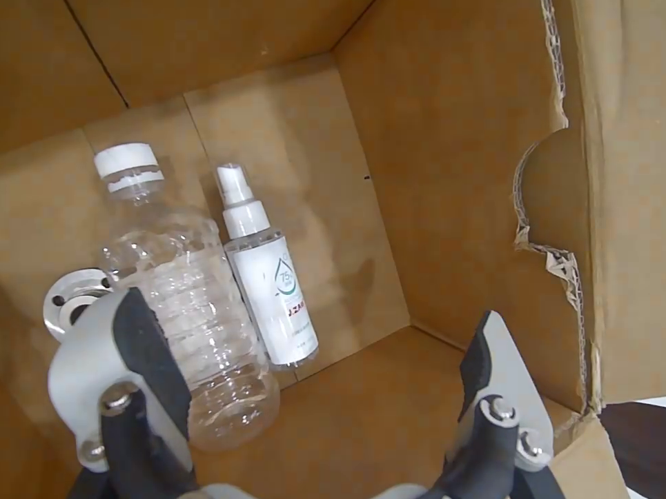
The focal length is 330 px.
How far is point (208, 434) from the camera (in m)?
0.204
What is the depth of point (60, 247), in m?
0.194
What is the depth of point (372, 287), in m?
0.274
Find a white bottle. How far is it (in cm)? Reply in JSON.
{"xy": [257, 250], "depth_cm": 20.2}
